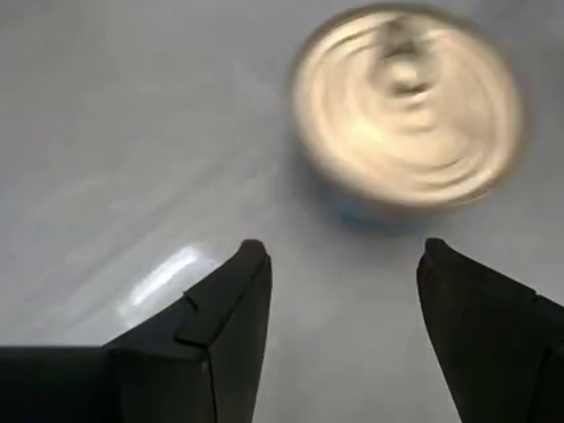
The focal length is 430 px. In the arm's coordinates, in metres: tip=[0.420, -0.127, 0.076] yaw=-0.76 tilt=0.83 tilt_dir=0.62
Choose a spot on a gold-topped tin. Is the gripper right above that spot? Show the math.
Gold-topped tin: at (410, 105)
Where the gripper would land: (294, 312)
Offset right in the picture ≈ 0.031 m
Offset up in the picture ≈ 0.064 m
Picture right, in the arm's axes = (cos(yaw), sin(yaw)) = (cos(-0.76), sin(-0.76)) = (0.725, -0.689)
Picture up, in the arm's axes = (-sin(yaw), cos(yaw)) = (0.689, 0.725)
Move = offset right * picture right + offset up * picture up = 0.031 * (0.725, -0.689) + 0.064 * (0.689, 0.725) = (0.067, 0.025) m
Target = tip + move = (0.420, -0.127) + (0.067, 0.025) = (0.487, -0.102) m
Distance to move = sqrt(0.067^2 + 0.025^2) = 0.072 m
Lined up (within 0.02 m)? 0.072 >= 0.02, so no
